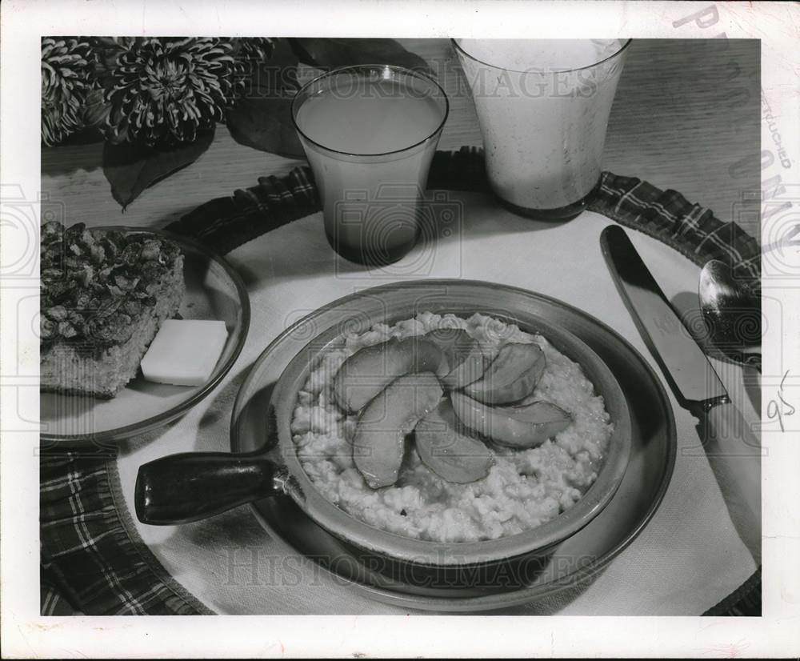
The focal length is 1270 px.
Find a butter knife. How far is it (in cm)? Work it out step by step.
Position in the image: (691, 386)
Edges: (610, 225), (758, 561)
Apparent size = sqrt((758 - 610)**2 + (561 - 225)**2) = 367 px
True size ~ 16.9 cm
Depth = focal length * true size / apparent size = 1270 * 16.9 / 367 = 58.5 cm
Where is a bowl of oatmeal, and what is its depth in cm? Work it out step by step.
Position in the image: (420, 428)
Edges: (140, 468), (628, 412)
Apparent size = sqrt((628 - 140)**2 + (468 - 412)**2) = 491 px
True size ~ 21.1 cm
Depth = focal length * true size / apparent size = 1270 * 21.1 / 491 = 54.6 cm
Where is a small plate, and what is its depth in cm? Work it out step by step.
Position in the image: (538, 571)
Edges: (234, 450), (673, 459)
Apparent size = sqrt((673 - 234)**2 + (459 - 450)**2) = 439 px
True size ~ 19.0 cm
Depth = focal length * true size / apparent size = 1270 * 19.0 / 439 = 55.0 cm
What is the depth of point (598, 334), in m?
0.583
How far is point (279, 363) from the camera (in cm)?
57.5
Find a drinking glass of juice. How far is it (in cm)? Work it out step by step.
Position in the image: (370, 154)
Edges: (369, 65), (372, 265)
Apparent size = sqrt((372 - 369)**2 + (265 - 65)**2) = 200 px
True size ~ 9.6 cm
Depth = focal length * true size / apparent size = 1270 * 9.6 / 200 = 61.0 cm
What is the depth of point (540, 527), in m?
0.513
